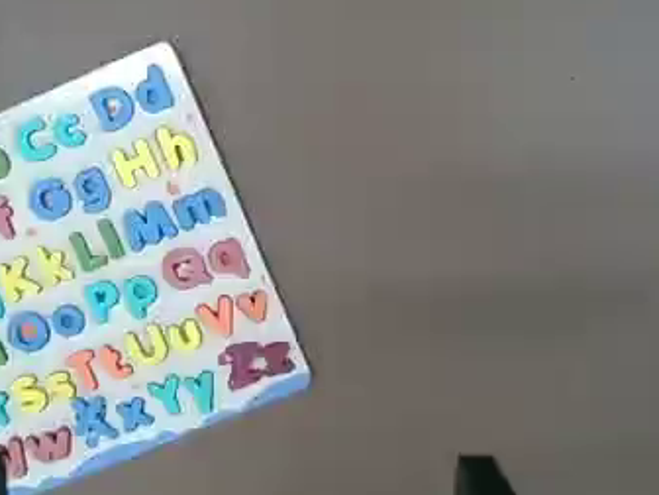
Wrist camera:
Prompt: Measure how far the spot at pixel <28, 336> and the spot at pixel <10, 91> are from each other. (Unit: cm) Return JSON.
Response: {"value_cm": 19.9}

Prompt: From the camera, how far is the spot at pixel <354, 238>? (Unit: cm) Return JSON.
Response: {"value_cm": 62.2}

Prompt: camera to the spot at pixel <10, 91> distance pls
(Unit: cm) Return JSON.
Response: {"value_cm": 58.3}

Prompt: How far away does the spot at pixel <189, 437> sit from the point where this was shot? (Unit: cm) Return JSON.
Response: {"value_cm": 63.5}

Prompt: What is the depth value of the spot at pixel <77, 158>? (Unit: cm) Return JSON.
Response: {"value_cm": 59.2}

